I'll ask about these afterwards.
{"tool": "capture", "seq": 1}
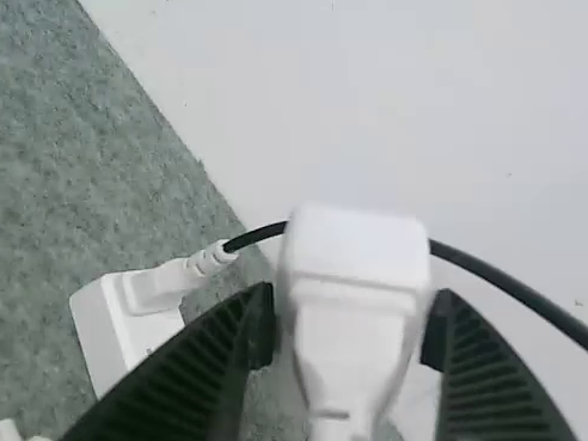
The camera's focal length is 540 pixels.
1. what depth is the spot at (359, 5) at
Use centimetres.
23.7
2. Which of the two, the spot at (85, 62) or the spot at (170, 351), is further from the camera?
spot at (85, 62)
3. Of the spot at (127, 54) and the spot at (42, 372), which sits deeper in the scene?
spot at (127, 54)
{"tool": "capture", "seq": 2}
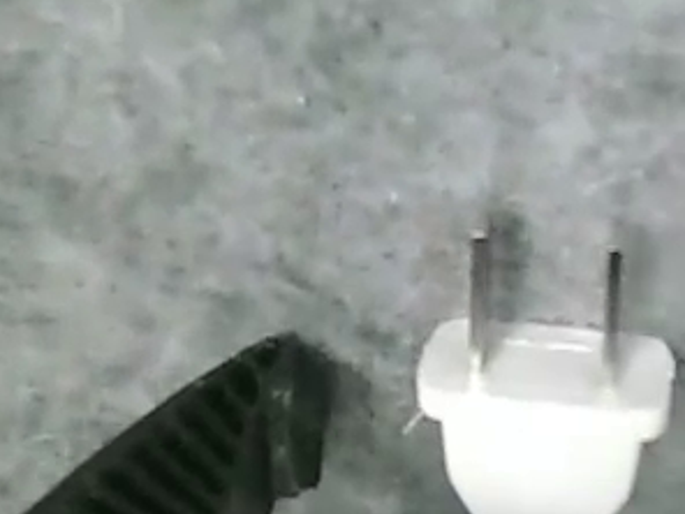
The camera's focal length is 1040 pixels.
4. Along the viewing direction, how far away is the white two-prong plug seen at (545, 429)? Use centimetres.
11.7
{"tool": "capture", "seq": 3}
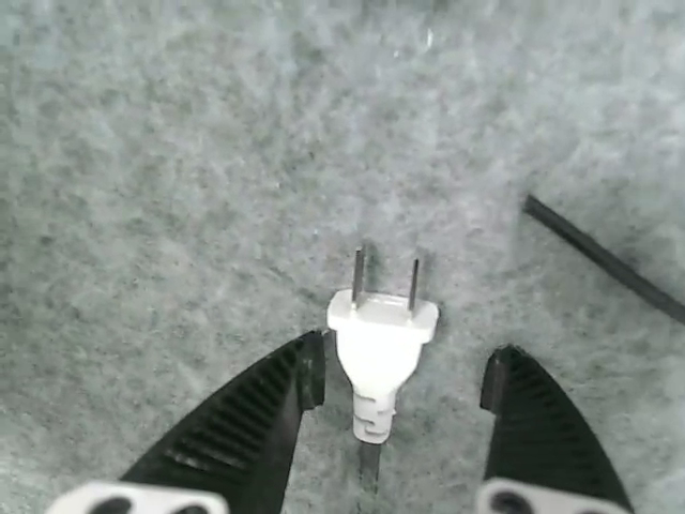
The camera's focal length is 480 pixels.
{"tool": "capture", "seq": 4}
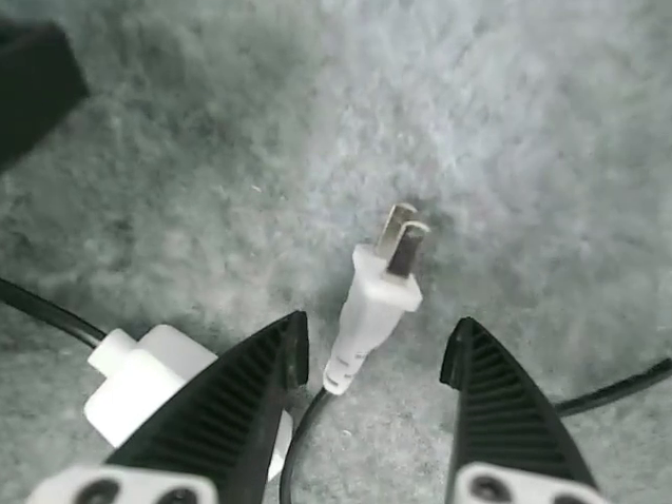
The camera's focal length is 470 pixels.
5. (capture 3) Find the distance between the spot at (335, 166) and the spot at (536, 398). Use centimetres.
6.7
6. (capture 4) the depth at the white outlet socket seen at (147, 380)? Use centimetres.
12.3
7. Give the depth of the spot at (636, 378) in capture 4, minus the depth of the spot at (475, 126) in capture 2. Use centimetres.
2.9
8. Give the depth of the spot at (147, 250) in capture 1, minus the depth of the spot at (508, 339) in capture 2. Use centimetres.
10.9
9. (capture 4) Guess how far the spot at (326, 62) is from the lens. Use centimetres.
11.2
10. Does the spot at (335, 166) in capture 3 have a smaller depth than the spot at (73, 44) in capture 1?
Yes
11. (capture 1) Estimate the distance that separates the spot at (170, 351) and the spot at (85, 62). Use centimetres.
19.6
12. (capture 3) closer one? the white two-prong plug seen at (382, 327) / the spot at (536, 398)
spot at (536, 398)
